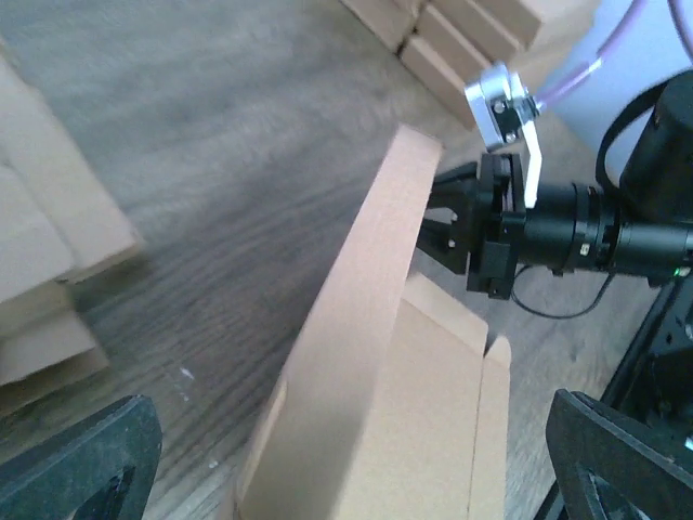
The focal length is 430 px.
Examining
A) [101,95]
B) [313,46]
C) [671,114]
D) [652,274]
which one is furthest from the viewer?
[313,46]

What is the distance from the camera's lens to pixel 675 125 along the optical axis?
19.8cm

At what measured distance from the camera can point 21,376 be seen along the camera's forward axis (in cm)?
22.8

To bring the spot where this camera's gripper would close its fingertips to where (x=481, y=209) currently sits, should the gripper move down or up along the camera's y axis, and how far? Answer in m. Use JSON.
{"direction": "up", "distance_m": 0.068}

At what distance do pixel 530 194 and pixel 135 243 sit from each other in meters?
0.267

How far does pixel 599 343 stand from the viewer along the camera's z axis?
0.447m

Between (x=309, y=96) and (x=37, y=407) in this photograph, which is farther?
(x=309, y=96)

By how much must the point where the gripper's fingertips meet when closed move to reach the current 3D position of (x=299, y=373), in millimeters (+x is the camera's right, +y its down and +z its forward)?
(-17, -1, 38)

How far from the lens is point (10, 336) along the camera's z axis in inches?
10.50

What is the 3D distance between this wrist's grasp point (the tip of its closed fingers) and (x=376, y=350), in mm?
51

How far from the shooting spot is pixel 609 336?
0.457m

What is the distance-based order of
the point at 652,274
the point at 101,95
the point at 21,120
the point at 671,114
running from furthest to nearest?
the point at 101,95
the point at 21,120
the point at 652,274
the point at 671,114

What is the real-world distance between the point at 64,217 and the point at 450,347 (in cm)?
32.3

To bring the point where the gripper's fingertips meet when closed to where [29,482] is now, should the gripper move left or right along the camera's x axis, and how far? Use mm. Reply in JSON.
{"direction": "left", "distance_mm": 46}

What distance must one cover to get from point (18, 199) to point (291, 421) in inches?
12.05

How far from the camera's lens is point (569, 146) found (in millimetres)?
598

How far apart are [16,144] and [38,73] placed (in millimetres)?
89

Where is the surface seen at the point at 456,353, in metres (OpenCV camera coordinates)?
(0.091, 0.078, 0.368)

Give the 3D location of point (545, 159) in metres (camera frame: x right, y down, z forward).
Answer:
(0.259, -0.139, 0.562)

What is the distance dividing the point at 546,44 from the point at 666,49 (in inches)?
7.07

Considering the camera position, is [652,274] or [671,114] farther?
[652,274]

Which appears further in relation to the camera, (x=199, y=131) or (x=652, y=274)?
(x=199, y=131)

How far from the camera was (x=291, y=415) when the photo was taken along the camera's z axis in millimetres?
123

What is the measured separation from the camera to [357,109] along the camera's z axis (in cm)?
48.4

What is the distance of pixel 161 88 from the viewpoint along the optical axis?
1.332 feet

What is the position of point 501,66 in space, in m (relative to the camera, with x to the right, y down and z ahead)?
(0.088, -0.115, 0.246)

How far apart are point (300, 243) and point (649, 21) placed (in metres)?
0.543
